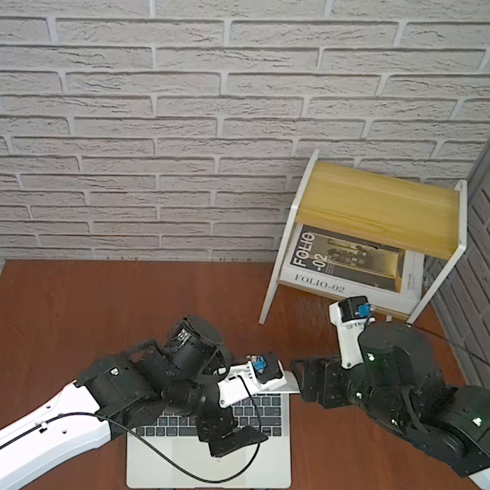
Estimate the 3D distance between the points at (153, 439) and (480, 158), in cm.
92.4
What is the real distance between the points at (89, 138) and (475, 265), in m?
0.928
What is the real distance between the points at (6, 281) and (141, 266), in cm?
35.1
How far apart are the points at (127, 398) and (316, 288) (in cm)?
58.5
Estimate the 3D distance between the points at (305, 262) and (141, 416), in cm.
58.1
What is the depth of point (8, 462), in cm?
43.7
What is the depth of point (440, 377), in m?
0.506
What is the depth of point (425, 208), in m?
0.870
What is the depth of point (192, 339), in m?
0.513
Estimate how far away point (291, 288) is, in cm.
96.8
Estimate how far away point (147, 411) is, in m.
0.503
